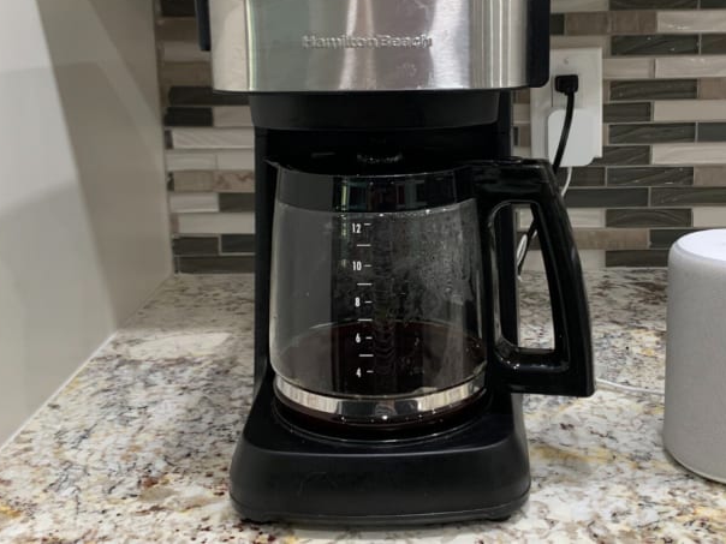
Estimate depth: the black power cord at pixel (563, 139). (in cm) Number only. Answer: 118.6
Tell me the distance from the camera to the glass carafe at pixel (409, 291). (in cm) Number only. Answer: 83.1
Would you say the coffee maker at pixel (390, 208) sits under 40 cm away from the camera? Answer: no
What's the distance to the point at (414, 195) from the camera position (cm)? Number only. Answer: 79.1
